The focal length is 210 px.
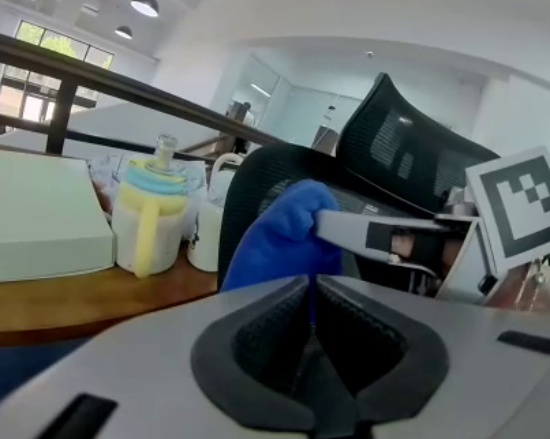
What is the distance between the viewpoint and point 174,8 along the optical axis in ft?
9.92

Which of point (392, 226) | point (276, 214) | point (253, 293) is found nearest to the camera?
point (253, 293)

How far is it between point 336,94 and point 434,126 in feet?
12.63

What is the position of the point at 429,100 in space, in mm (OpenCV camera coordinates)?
(2392, -1806, 2302)

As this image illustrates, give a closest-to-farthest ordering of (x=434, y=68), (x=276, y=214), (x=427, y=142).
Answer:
1. (x=276, y=214)
2. (x=427, y=142)
3. (x=434, y=68)

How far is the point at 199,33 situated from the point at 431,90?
440.7 cm

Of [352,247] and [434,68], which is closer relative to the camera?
[352,247]

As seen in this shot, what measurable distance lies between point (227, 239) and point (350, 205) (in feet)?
0.49

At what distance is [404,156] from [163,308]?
1.321 ft

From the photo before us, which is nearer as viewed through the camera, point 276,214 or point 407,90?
point 276,214

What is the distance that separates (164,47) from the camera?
3704 mm

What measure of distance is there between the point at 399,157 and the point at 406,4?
2.06m

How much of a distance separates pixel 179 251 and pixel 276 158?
0.30m

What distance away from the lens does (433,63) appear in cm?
106.4

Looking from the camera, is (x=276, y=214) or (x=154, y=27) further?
(x=154, y=27)

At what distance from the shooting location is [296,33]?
1649 mm

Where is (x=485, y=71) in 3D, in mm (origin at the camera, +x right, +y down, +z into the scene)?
(1528, -1029, 778)

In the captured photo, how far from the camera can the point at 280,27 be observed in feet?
5.85

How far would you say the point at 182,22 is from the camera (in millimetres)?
3496

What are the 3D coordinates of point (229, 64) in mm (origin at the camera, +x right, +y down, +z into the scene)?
(-815, -2415, 2730)

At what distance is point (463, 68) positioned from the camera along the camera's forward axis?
0.91 metres

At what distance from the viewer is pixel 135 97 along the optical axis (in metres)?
0.58

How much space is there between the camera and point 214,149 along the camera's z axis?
8.272 feet
